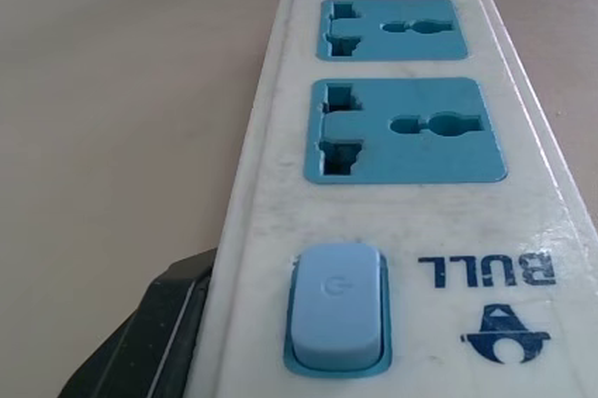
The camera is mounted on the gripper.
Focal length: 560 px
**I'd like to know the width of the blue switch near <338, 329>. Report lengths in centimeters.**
1.1 centimetres

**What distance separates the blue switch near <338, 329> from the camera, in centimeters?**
6.3 centimetres

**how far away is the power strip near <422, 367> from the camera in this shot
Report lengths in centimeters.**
6.2 centimetres

